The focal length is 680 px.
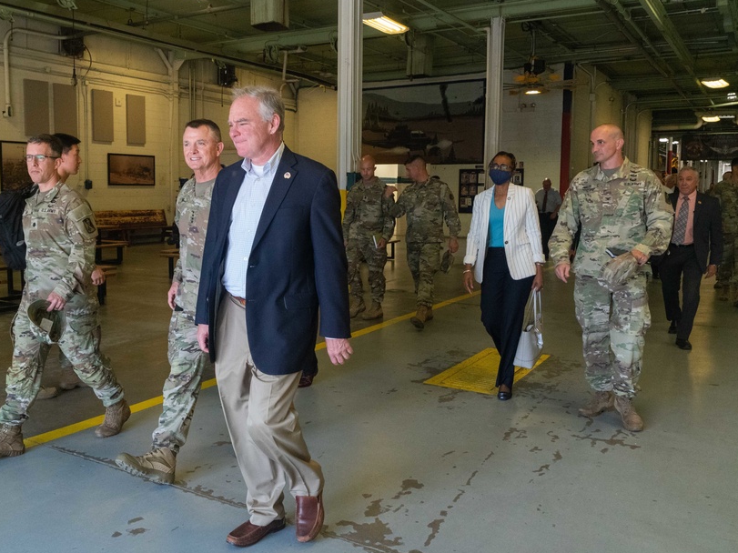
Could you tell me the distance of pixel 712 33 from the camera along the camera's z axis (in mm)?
16625

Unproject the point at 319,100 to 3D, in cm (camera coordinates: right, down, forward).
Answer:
(-163, -586, 2268)

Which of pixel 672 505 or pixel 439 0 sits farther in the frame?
pixel 439 0

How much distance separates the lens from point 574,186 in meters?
4.40

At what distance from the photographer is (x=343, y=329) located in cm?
263

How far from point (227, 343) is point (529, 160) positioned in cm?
1810

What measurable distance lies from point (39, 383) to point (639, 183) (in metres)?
3.68

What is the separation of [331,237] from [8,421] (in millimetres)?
2282

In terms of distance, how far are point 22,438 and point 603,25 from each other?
16.1 metres

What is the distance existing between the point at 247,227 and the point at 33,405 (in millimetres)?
2868

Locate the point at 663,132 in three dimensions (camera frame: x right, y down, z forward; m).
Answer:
(13.60, -6.65, 30.94)

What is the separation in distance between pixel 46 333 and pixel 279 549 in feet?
6.13

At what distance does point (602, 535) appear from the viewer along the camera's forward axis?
285 cm

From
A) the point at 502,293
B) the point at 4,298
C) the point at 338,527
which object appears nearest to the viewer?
the point at 338,527

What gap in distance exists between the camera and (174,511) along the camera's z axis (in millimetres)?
3061

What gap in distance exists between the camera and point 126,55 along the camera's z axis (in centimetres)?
1710

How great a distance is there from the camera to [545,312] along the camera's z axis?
26.8 feet

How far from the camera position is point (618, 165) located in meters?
4.24

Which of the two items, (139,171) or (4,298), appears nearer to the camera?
(4,298)

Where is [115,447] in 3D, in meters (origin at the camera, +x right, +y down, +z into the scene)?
(-1.41, 0.95, 3.82)

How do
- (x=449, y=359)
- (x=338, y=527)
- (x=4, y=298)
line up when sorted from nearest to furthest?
(x=338, y=527), (x=449, y=359), (x=4, y=298)

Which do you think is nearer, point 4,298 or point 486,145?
point 4,298

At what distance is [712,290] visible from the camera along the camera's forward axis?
33.8 ft
